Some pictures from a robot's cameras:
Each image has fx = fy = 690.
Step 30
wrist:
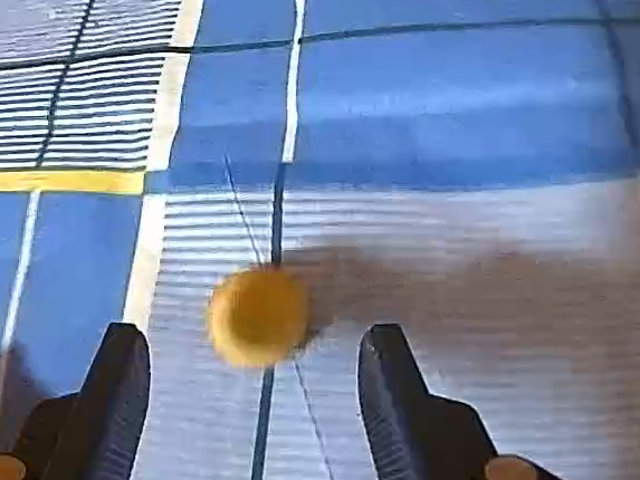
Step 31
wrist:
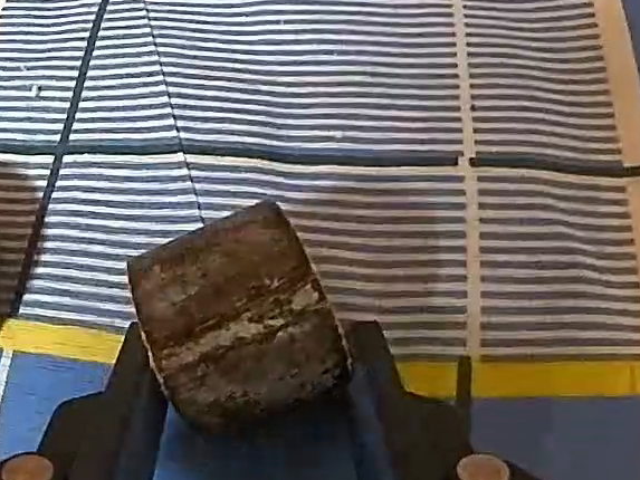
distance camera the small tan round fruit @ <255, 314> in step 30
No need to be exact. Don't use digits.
Fifteen centimetres

